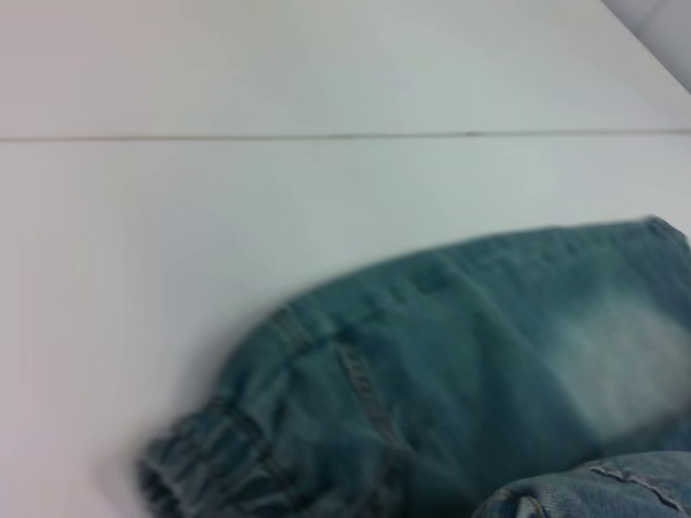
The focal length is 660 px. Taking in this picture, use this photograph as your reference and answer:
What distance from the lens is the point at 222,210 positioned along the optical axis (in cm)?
36.7

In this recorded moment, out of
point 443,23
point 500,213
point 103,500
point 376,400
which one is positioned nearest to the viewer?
point 103,500

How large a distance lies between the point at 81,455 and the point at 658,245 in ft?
1.56

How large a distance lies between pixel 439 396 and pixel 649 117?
1.784 feet

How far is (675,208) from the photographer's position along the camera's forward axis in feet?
2.02

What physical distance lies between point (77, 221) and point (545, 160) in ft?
1.31

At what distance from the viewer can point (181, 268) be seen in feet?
1.08

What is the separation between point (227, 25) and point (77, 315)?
0.919 feet

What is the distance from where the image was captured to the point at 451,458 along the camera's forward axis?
31.8 cm

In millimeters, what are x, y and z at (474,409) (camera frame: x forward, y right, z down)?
(342, 70, 76)

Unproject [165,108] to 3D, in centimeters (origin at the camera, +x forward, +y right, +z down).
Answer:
(40.0, -10.4, -9.3)

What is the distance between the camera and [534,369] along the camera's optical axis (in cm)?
37.9

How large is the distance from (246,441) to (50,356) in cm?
8.8

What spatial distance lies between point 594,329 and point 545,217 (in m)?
0.11

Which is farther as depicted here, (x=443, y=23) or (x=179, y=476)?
(x=443, y=23)

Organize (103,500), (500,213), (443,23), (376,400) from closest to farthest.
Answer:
(103,500), (376,400), (500,213), (443,23)

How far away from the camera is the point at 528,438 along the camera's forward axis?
1.133 ft

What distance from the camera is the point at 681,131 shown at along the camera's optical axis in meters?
0.75

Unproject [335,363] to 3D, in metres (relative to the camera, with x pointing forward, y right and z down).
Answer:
(0.319, -0.001, 0.049)

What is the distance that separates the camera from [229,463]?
0.27 meters

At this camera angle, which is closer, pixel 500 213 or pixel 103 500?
pixel 103 500

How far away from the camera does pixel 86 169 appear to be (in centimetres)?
34.4

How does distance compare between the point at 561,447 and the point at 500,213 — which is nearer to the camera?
the point at 561,447
